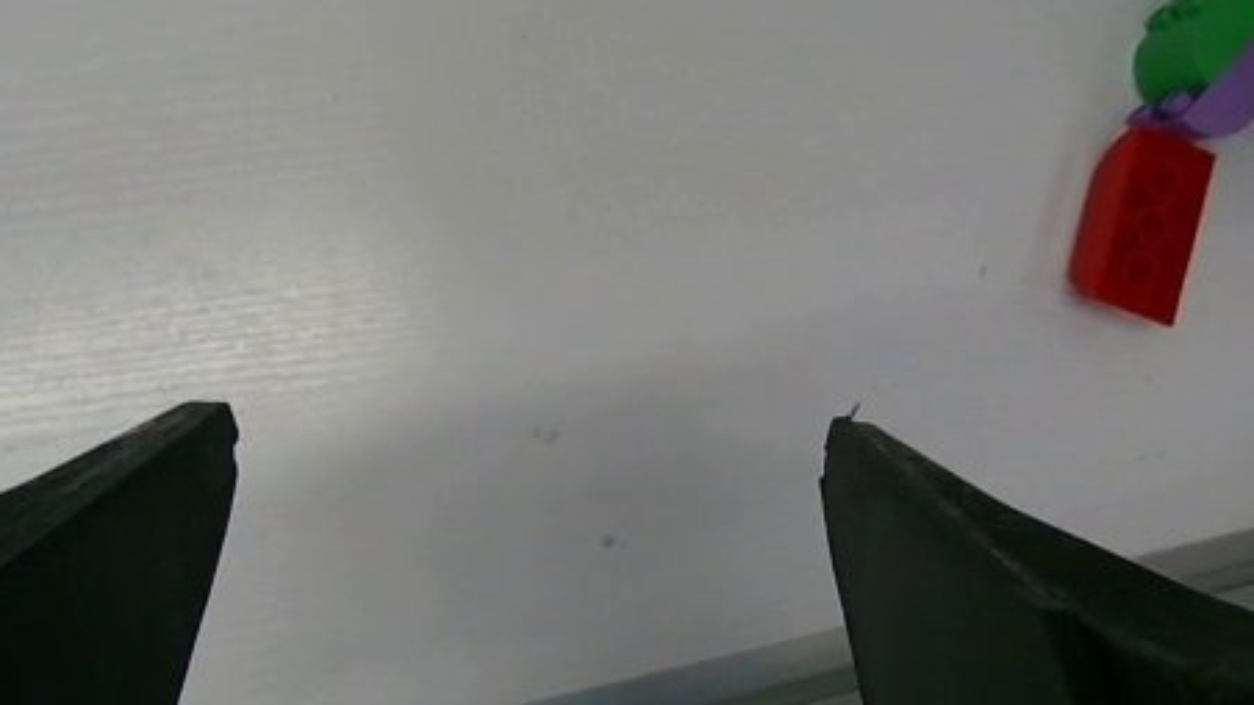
Question: how wide would u say the red lego near (x=1149, y=187) is
Tell me briefly.
Answer: Around 3.7 cm, I'd say.

Question: Estimate how far from the lens the green lego near (x=1216, y=12) is. Tell me briefly.
Answer: Estimated at 36.8 cm.

Question: The red lego near (x=1149, y=187) length? Tell me briefly.
Answer: It's about 6.2 cm long.

